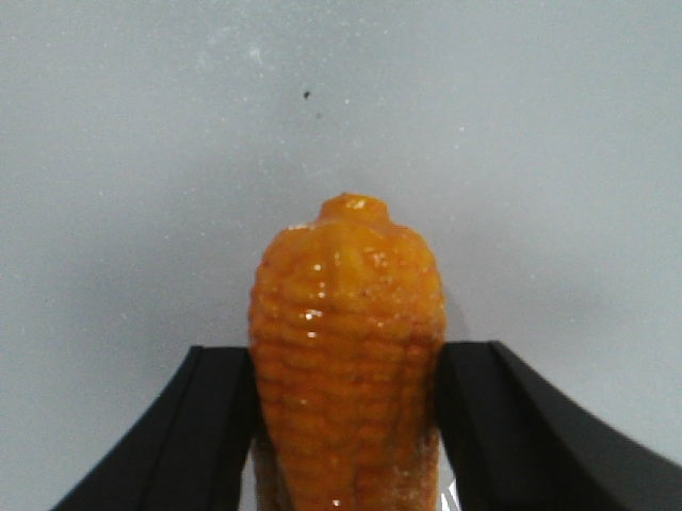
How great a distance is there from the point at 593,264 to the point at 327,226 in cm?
8.4

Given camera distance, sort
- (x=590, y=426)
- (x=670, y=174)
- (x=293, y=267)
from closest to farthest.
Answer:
1. (x=590, y=426)
2. (x=293, y=267)
3. (x=670, y=174)

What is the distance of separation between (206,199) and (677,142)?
0.13 meters

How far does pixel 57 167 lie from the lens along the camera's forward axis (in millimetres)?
160

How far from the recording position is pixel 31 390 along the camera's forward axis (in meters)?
0.16

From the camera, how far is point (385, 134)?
0.15 m

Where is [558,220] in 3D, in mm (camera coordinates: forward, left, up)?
(148, -62, 6)

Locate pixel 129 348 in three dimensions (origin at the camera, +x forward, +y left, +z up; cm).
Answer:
(15.9, 6.3, -3.2)

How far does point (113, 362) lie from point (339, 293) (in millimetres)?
93

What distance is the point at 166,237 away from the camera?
0.517 ft

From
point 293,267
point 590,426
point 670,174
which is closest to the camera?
point 590,426

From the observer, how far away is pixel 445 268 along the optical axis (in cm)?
15.1

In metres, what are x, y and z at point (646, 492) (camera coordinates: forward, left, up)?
(0.067, -0.039, -0.032)

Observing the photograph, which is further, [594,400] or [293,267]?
[594,400]

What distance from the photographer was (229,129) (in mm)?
155

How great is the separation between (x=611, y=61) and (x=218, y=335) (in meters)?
0.14

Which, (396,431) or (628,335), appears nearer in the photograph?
(396,431)

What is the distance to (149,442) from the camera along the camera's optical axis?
0.08 m

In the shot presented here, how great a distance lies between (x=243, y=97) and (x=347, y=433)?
100 mm

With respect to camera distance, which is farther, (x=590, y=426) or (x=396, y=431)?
(x=396, y=431)

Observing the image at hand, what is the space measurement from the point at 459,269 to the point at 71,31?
0.444ft

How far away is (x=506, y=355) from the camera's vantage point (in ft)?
0.33

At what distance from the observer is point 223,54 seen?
0.510 feet
